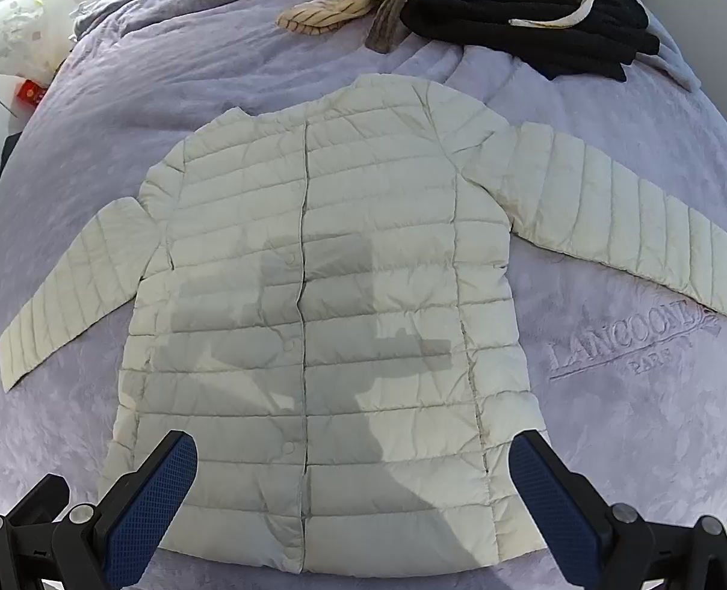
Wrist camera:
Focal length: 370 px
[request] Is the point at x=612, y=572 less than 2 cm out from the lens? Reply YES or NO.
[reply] NO.
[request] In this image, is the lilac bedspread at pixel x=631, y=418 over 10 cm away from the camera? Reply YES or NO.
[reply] YES.
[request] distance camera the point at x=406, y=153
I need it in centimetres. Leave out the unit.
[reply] 36.8
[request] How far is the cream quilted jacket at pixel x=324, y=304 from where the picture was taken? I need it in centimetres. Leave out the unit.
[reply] 32.5
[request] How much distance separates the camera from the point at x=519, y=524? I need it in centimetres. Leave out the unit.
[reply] 21.1
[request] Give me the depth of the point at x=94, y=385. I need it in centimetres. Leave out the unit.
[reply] 35.5
